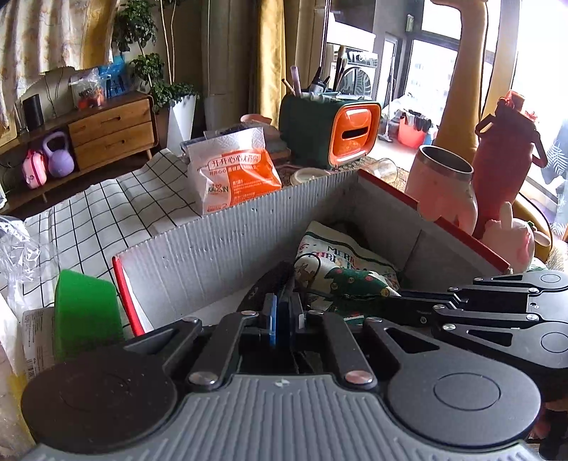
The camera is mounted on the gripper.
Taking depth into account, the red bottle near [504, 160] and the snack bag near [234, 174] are 0.397 m apart.
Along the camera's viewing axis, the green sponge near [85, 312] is 0.183 m out.
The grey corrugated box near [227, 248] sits 0.235 m from the camera.
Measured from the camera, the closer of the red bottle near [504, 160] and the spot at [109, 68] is the red bottle near [504, 160].
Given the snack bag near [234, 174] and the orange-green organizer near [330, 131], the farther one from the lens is the orange-green organizer.
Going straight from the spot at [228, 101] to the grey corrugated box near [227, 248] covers 1.529 m.
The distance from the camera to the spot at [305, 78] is 1.416 m.
